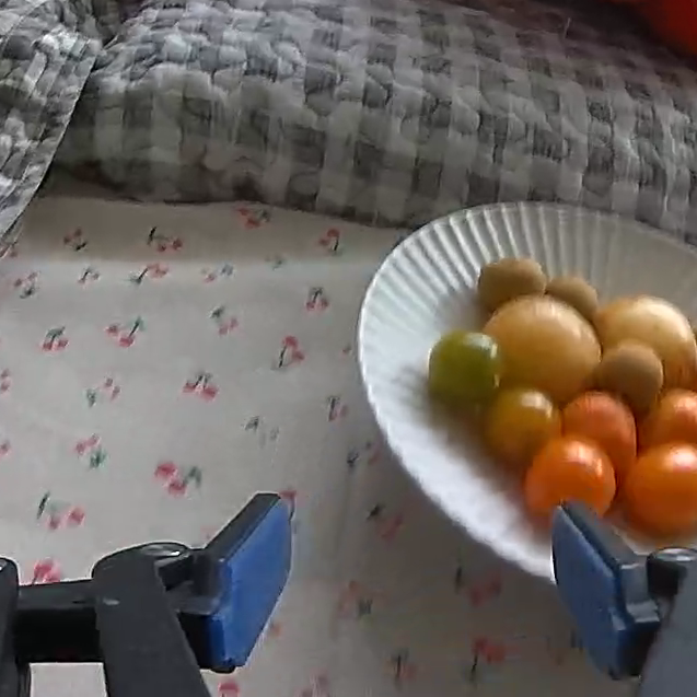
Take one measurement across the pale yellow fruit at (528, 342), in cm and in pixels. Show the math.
Actual size ≈ 4.7 cm
Edges: (483, 328), (597, 365)
Size in the image = √((597 - 483)² + (365 - 328)²) = 120 px
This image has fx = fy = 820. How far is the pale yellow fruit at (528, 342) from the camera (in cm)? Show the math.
Depth = focal length × actual size / size in the image = 820 × 4.7 / 120 = 32.1 cm
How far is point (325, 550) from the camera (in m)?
0.280
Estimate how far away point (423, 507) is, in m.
0.302
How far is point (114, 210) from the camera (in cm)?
38.2
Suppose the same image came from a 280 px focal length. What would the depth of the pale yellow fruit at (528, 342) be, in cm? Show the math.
Depth = focal length × actual size / size in the image = 280 × 4.7 / 120 = 11.0 cm
